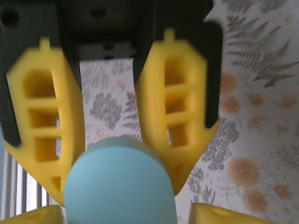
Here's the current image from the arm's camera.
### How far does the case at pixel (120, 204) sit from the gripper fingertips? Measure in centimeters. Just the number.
2.3

